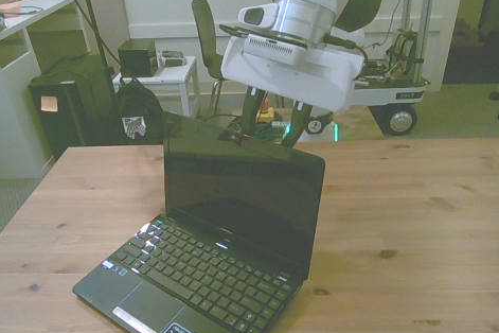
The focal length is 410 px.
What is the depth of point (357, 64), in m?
0.54
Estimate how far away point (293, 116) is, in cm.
58.0
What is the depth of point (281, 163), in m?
0.60
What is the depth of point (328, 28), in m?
0.55
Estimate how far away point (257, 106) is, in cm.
61.7
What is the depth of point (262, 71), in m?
0.59
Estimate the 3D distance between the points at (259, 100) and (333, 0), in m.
0.17
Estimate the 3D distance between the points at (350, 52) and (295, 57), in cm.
7.4
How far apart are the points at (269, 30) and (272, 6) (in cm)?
3.0
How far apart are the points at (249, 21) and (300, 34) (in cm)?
8.3
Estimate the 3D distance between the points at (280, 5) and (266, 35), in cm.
4.4
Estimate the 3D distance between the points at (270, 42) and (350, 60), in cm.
11.7
